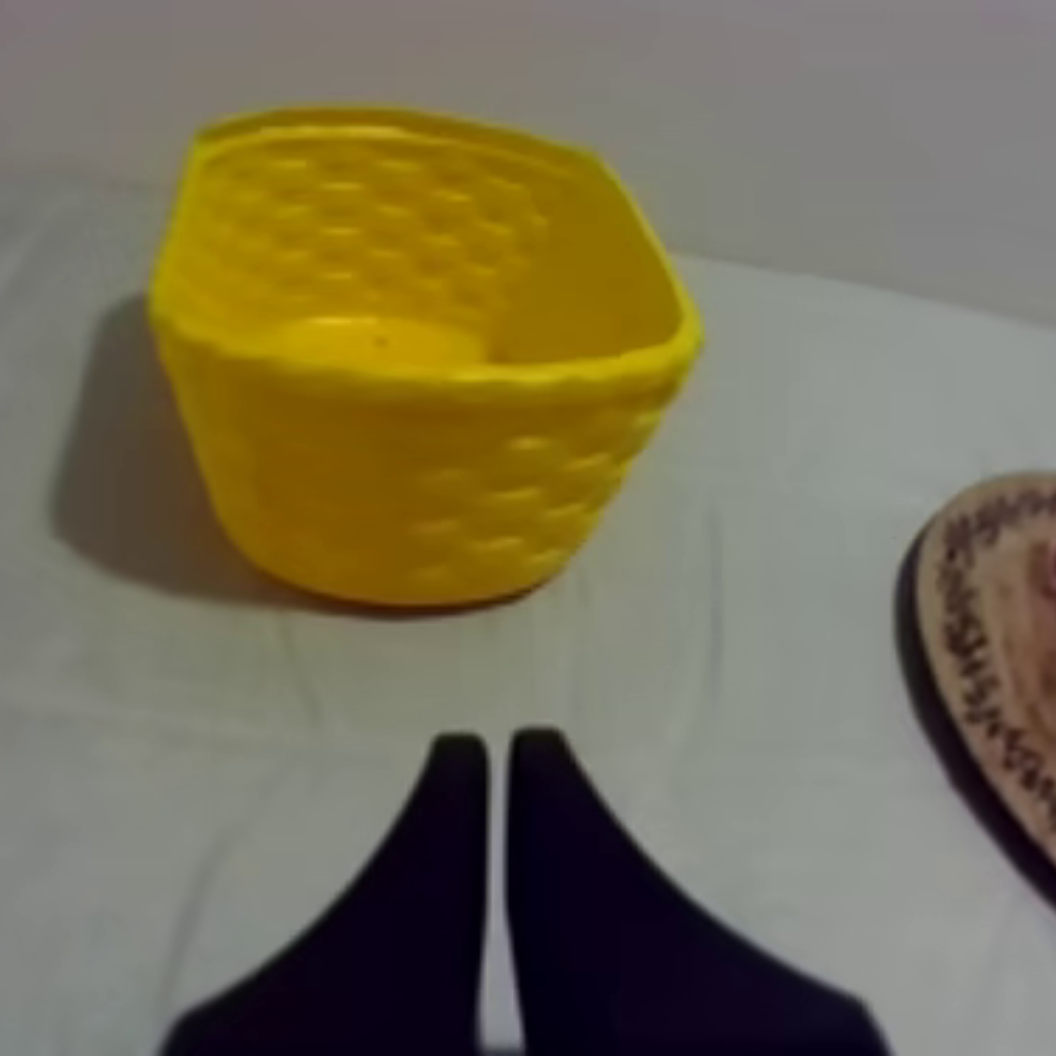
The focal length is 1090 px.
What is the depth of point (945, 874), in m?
0.349
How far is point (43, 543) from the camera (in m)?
0.406
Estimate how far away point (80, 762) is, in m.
0.331
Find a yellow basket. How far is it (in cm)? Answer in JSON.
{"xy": [422, 315], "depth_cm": 55.2}
